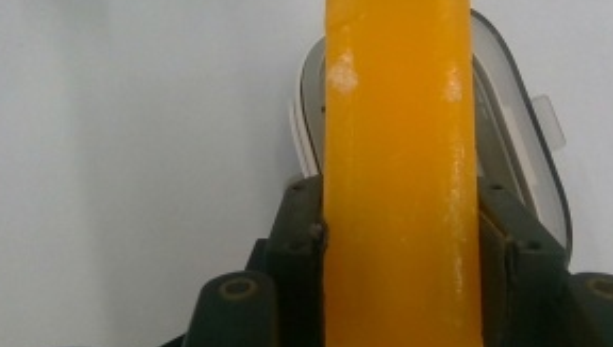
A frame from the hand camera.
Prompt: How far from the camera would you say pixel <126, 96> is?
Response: about 0.231 m

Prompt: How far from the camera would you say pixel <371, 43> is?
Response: about 0.087 m

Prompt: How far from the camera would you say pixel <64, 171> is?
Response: about 0.225 m

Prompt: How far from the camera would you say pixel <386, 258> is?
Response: about 0.082 m

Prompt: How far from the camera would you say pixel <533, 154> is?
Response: about 0.146 m

